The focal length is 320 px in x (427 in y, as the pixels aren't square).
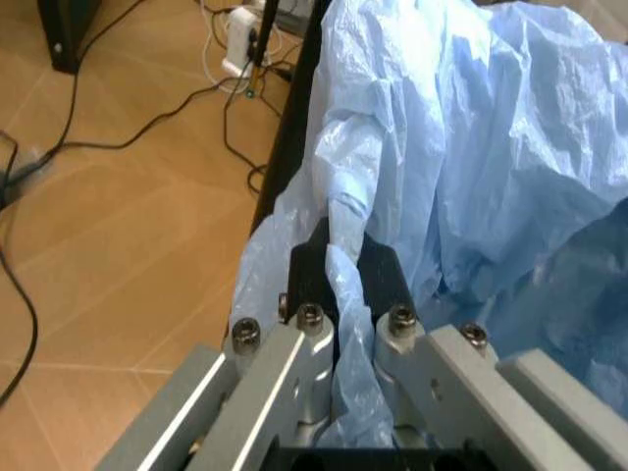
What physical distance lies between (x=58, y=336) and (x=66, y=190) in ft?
0.933

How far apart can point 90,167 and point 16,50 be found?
0.410 metres

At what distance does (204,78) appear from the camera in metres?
1.098

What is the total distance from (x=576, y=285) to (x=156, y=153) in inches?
36.84

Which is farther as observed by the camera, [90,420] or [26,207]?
[26,207]

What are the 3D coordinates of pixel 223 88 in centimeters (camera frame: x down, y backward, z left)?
(-39.2, -110.7, 31.5)

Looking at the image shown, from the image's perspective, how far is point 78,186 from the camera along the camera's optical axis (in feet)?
2.489

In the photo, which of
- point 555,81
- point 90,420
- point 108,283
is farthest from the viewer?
point 108,283

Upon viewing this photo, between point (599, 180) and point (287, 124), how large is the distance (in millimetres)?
278

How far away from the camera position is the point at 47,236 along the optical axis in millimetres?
681

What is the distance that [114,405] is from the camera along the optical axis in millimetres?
575

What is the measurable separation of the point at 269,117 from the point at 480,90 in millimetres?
1028

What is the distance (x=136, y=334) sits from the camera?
0.644 meters

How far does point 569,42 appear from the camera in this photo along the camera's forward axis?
0.451 ft

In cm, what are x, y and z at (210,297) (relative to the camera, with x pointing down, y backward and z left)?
(10.3, -72.9, 23.6)

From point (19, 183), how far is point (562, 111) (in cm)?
97.1

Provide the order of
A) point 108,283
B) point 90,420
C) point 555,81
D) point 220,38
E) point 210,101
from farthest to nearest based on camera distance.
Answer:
point 220,38, point 210,101, point 108,283, point 90,420, point 555,81

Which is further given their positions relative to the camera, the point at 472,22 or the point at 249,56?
the point at 249,56

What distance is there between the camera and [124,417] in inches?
22.50

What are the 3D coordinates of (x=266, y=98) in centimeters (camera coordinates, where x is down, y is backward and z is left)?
(-38.2, -115.6, 17.0)

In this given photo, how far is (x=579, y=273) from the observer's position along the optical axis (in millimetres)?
174

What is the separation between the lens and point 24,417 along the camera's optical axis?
1.737 feet

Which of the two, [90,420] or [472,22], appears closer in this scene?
[472,22]
